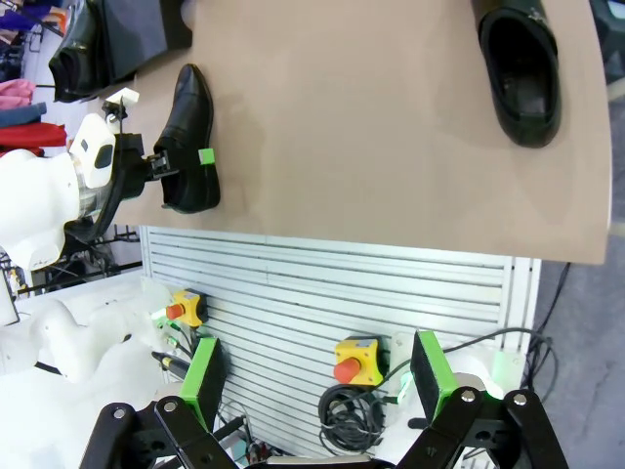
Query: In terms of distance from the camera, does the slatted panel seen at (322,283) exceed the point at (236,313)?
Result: nope
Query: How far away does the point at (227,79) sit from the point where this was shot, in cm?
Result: 55.6 cm
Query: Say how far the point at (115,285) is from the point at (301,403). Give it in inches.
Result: 30.8 in
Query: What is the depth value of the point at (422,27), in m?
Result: 0.375 m
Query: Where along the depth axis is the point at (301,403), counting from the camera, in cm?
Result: 78.6 cm
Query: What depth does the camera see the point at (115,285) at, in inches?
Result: 44.0 in
